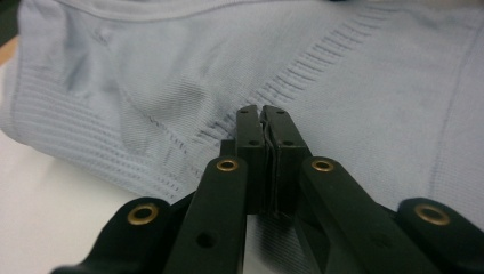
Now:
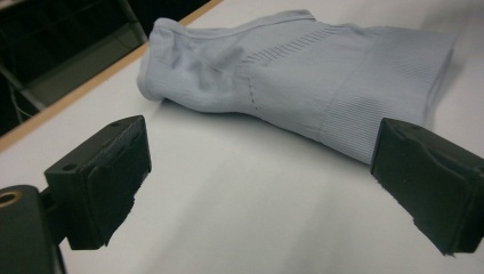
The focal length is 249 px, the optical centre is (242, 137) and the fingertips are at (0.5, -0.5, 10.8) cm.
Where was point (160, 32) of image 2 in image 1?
[37, 7]
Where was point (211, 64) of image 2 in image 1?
[139, 103]
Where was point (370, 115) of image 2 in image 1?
out of view
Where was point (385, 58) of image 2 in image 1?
out of view
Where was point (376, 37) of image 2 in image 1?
[469, 34]
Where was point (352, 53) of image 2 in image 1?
[422, 75]
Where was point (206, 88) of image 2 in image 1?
[136, 153]
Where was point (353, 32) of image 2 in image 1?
[416, 24]
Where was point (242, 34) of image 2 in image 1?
[199, 21]
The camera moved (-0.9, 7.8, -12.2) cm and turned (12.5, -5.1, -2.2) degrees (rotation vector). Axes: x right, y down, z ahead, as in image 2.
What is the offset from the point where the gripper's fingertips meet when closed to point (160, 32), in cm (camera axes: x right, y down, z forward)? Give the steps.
Match in image 1: (37, 7)
Lens distortion: small
Corrected for the turn = (37, 7) rotated by (-12.5, 5.1, 2.2) degrees = (90, 69)
Disparity in x = 90 - 160 = -70 px
Pixels from centre = 90 - 242 = -152 px
Depth = (focal length * move right - pixels from centre * move ahead) / disparity = (249 * (-0.9) - (-152) * (-12.2)) / (-70) = (-224.1 - 1854.4) / (-70) = -2078.5 / (-70) = 29.7 cm
Right of the camera = (x - centre x) * depth / focal length = (160 - 242) * 29.7 / 249 = -9.8 cm
Down from the camera = (y - centre y) * depth / focal length = (32 - 137) * 29.7 / 249 = -12.5 cm
Offset = (right, down, depth) - fingertips = (-9.8, -12.5, 29.7) - (0.5, -0.5, 10.8) = (-10.3, -12.0, 18.9) cm
Between the fingers? no
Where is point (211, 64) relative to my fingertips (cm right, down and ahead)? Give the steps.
Match in image 1: (139, 103)
Lens distortion: small
Corrected for the turn = (139, 103) rotated by (-12.5, 5.1, 2.2) degrees = (165, 154)
Disparity in y = 154 - 64 = 90 px
Pixels from centre = 154 - 137 = 17 px
Depth = (focal length * move down - pixels from centre * move ahead) / disparity = (249 * 7.8 - 17 * (-12.2)) / 90 = (1942.2 - (-207.4)) / 90 = 2149.6 / 90 = 23.9 cm
Right of the camera = (x - centre x) * depth / focal length = (211 - 242) * 23.9 / 249 = -3.0 cm
Down from the camera = (y - centre y) * depth / focal length = (64 - 137) * 23.9 / 249 = -7.0 cm
Offset = (right, down, depth) - fingertips = (-3.0, -7.0, 23.9) - (0.5, -0.5, 10.8) = (-3.5, -6.5, 13.1) cm
Between the fingers? no
